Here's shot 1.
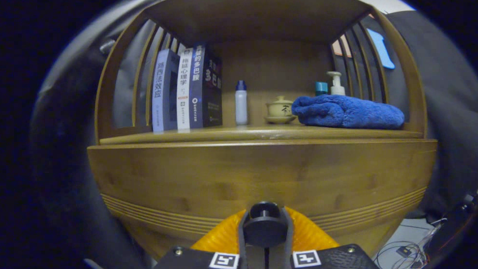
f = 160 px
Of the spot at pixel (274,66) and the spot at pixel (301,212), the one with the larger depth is the spot at pixel (274,66).
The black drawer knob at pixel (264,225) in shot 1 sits 4.1 inches from the camera.
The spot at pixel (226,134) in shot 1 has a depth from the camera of 6.3 inches.
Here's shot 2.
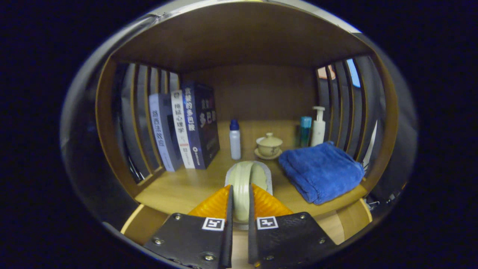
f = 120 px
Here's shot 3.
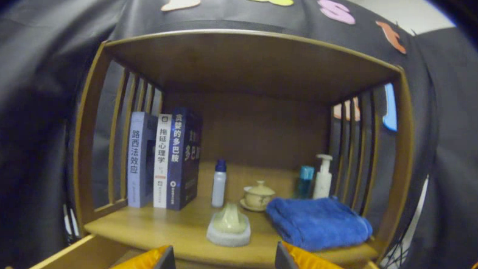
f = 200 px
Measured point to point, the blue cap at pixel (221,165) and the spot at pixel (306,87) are 12.8 inches apart.
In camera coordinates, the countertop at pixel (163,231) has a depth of 11.5 inches.
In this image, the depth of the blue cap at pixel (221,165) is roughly 19.6 inches.
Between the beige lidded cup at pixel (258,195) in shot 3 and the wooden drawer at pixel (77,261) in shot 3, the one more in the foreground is the wooden drawer.
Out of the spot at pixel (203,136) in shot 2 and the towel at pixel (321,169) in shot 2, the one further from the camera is the spot at pixel (203,136) in shot 2.
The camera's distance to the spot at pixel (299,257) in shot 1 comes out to 2.0 inches.
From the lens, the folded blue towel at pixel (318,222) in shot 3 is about 10.9 inches away.
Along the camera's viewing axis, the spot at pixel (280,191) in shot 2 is 8.9 inches out.
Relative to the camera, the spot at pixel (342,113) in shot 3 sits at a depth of 20.3 inches.
